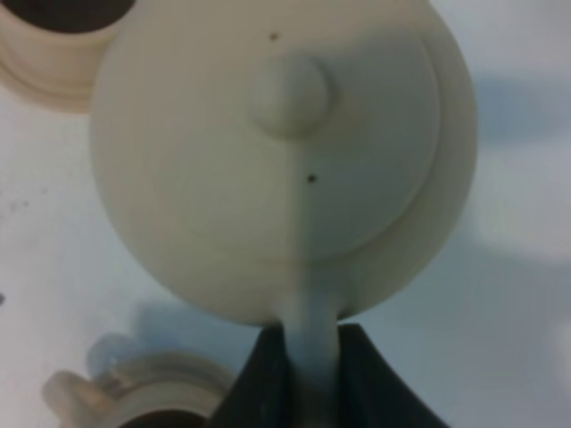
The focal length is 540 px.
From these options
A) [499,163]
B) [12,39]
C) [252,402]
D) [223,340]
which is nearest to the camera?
[252,402]

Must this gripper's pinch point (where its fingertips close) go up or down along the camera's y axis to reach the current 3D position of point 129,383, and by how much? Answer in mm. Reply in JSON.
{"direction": "down", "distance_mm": 30}

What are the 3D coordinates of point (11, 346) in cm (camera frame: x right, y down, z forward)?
(-9.8, 4.6, 19.5)

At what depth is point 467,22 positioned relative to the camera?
258 millimetres

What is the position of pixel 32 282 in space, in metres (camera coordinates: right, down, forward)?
(-0.093, 0.024, 0.199)

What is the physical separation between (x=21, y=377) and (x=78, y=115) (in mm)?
98

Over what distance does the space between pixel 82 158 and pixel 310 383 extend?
14.6 cm

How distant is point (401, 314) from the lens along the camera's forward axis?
0.23 metres

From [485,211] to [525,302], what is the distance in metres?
0.04

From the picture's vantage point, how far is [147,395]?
187 millimetres

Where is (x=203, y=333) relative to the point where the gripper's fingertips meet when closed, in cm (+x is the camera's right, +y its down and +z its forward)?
(-3.5, 1.6, 9.0)

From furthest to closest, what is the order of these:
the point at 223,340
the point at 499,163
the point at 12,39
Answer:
the point at 499,163, the point at 223,340, the point at 12,39

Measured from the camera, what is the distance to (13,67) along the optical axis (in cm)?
20.2

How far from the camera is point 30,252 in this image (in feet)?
0.66

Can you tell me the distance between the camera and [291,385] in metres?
0.10

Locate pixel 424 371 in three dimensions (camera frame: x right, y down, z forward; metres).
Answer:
(0.057, 0.065, 0.227)

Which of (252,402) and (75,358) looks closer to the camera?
(252,402)

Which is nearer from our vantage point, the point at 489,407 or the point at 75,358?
the point at 75,358

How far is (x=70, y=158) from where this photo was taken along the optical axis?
0.21 metres

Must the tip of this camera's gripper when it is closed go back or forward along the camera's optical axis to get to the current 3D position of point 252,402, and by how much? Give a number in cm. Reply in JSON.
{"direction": "back", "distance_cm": 3.4}

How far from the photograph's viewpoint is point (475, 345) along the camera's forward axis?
0.768 ft

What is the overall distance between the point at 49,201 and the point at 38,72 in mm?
47

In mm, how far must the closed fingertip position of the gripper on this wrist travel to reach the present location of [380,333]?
113

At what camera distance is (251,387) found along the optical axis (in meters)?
0.09

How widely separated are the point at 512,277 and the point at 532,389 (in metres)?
0.05

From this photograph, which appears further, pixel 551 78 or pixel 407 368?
pixel 551 78

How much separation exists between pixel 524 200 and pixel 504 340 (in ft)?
0.21
